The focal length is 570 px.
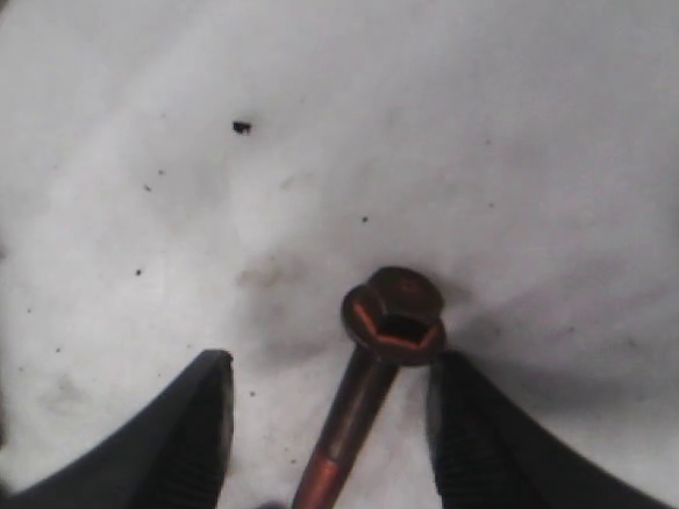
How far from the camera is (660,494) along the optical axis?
0.12m

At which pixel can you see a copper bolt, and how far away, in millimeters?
(367,386), 121 millimeters

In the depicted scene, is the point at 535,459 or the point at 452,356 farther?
the point at 452,356

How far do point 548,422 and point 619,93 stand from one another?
0.224 ft

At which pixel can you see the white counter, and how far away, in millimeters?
(485, 153), 103 millimeters

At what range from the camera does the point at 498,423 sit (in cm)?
8.9

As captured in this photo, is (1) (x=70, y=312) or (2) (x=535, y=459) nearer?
(2) (x=535, y=459)

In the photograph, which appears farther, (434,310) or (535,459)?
(434,310)

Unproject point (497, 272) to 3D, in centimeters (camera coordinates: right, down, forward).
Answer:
(3.1, 0.3, 11.2)

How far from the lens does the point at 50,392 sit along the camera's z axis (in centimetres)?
16.0

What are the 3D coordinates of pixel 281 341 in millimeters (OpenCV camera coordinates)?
(-13, 20, 132)

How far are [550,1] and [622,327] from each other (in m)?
0.06

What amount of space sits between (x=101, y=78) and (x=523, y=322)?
0.10 m

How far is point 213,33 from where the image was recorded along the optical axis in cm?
10.7

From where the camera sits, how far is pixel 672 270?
4.06 inches

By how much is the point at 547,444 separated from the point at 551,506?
0.02 metres

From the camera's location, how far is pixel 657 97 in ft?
0.30

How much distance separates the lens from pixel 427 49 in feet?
0.32

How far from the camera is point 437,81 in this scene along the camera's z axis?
0.327 ft
